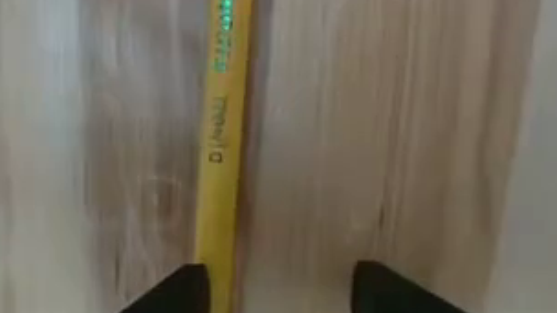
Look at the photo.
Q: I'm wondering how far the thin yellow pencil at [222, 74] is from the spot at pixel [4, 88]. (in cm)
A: 3.8
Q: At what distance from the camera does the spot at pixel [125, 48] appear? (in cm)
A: 9.7
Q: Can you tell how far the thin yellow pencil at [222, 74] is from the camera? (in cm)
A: 9.6
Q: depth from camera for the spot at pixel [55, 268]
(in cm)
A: 10.5
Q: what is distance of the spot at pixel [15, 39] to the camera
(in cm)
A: 9.8
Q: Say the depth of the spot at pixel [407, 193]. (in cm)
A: 9.9
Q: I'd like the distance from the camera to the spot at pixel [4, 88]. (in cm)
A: 9.9
